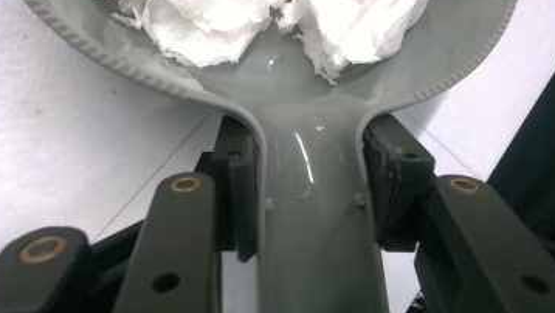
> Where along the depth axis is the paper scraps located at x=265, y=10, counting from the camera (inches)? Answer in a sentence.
Measured from the camera, the paper scraps located at x=265, y=10 is 4.5 in away.
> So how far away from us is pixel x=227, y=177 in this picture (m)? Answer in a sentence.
Measured from the camera, pixel x=227, y=177 is 0.079 m away.
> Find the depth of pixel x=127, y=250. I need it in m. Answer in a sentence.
The range from the camera to pixel x=127, y=250 is 0.071 m.
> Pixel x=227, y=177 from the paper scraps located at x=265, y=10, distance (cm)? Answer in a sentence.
Measured point to point, pixel x=227, y=177 and the paper scraps located at x=265, y=10 are 6.6 cm apart.
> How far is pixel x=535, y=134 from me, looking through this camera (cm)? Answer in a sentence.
From the viewpoint of this photo, pixel x=535, y=134 is 22.4 cm away.
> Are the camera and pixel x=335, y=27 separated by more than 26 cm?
no
